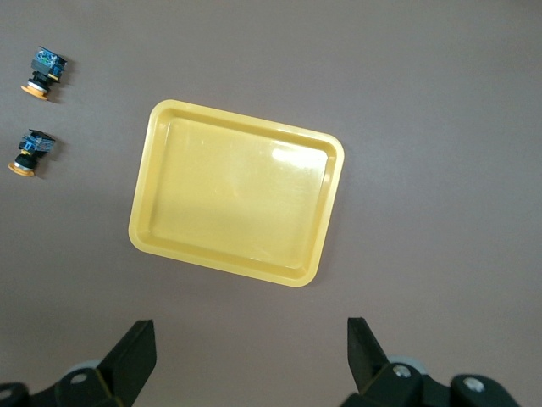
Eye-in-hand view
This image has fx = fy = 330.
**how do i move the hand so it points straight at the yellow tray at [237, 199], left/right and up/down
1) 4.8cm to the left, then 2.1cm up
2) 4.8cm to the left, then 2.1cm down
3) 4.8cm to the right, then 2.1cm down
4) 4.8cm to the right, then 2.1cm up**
1)

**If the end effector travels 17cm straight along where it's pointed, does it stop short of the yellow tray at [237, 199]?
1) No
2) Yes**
2)

